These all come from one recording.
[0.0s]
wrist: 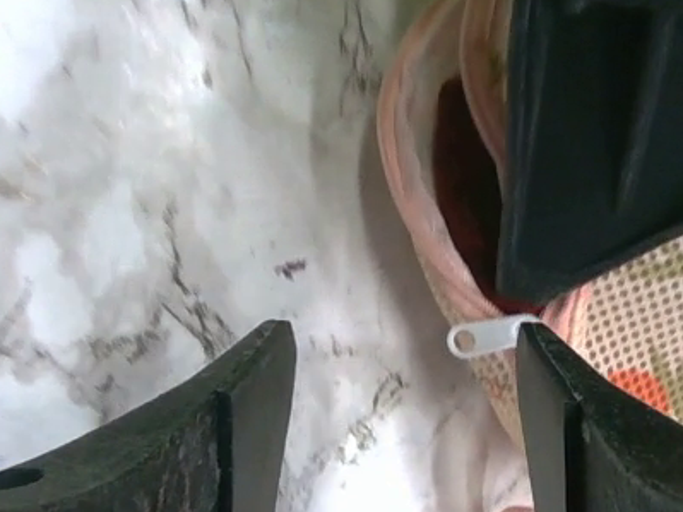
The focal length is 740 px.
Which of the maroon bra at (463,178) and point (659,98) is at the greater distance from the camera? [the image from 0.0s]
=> maroon bra at (463,178)
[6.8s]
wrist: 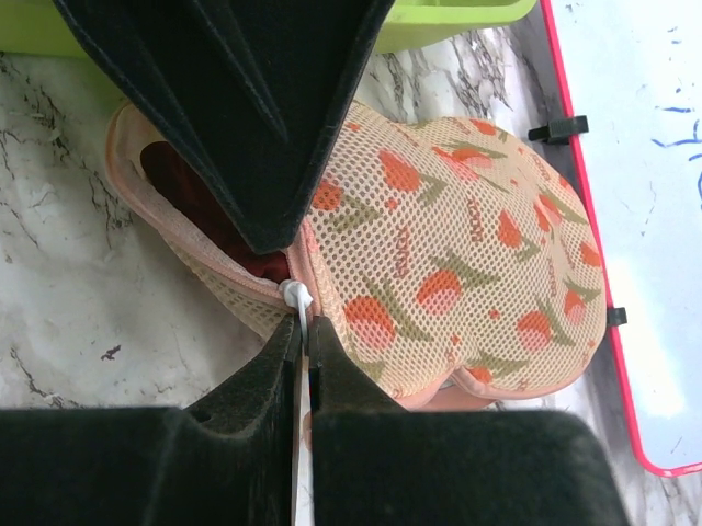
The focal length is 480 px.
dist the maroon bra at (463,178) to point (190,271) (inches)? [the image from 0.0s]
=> 2.9
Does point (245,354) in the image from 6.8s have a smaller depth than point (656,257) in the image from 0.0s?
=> No.
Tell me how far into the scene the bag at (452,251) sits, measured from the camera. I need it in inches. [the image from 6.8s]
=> 8.4
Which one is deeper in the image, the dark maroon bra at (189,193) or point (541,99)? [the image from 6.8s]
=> point (541,99)
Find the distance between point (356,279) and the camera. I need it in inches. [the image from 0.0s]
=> 8.3
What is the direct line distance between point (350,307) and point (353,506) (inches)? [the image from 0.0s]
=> 2.2
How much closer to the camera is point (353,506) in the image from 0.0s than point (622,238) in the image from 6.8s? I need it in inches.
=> 6.1
